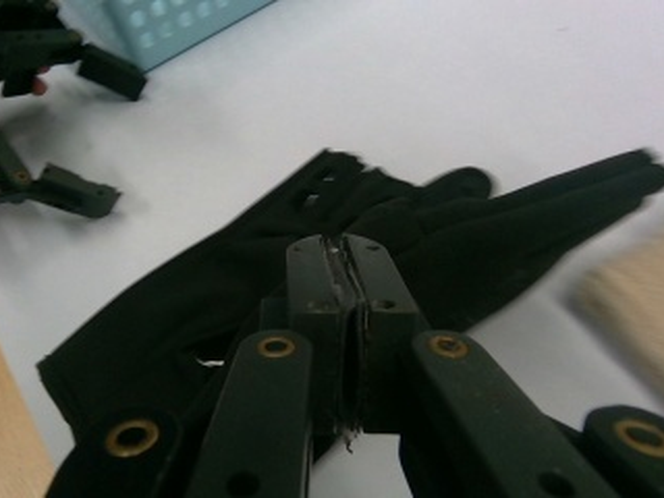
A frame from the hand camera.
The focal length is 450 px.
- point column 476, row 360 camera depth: 7 cm
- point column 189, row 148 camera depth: 27 cm
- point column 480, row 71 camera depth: 29 cm
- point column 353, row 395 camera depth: 8 cm
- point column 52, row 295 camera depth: 22 cm
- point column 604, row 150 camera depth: 25 cm
